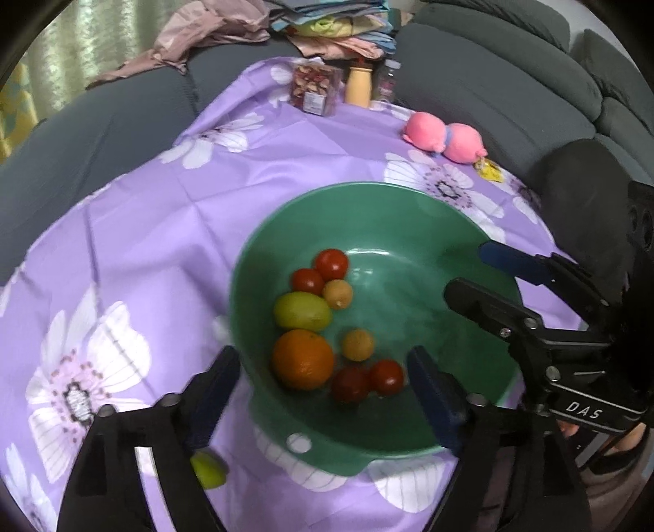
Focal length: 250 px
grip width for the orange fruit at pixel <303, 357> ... 42 mm.
